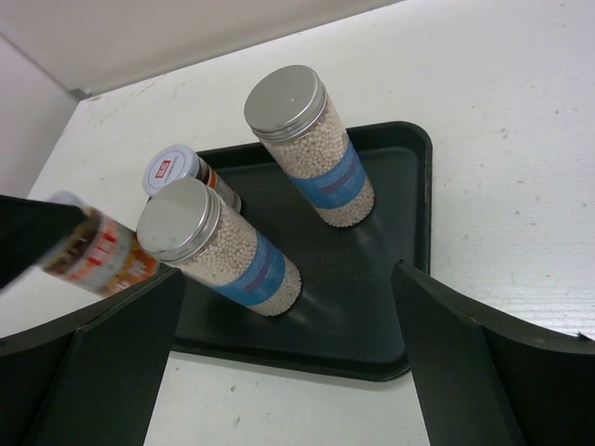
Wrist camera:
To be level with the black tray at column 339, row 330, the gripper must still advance 5.1 centimetres.
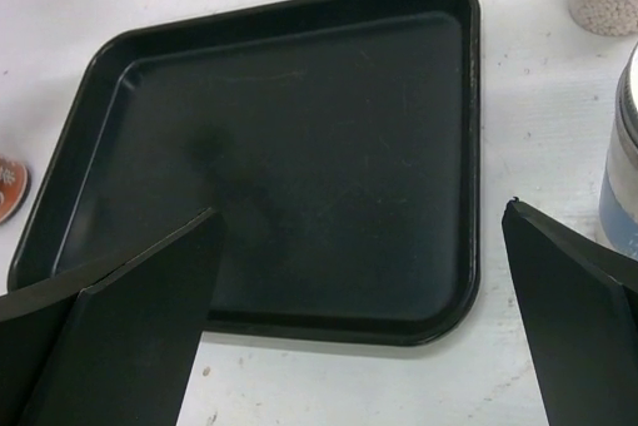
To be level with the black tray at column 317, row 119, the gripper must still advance 16.1 centimetres.
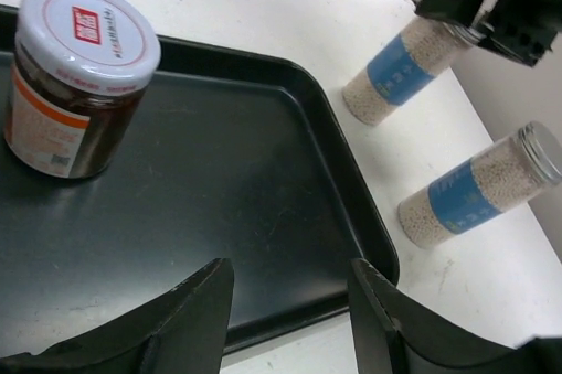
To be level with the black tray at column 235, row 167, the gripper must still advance 16.9 centimetres.
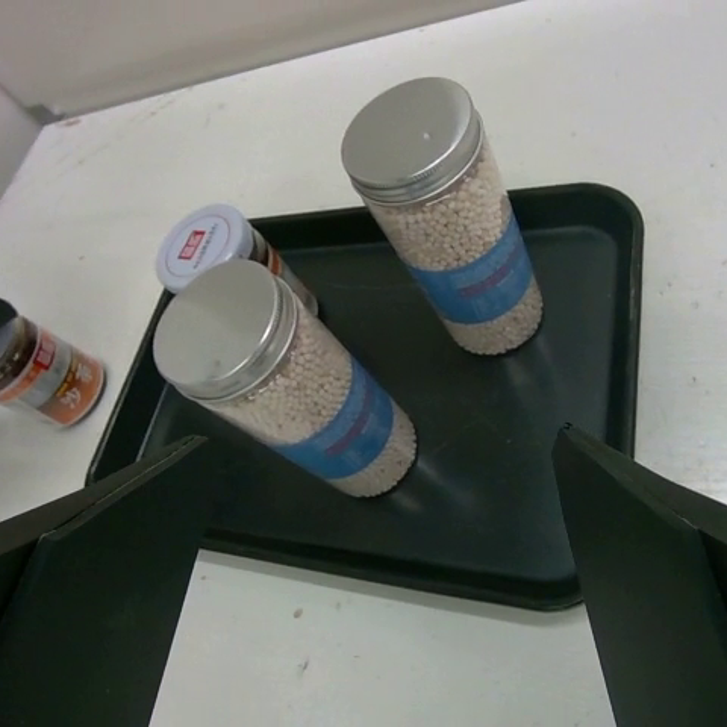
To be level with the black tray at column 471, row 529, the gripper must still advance 5.3 centimetres.
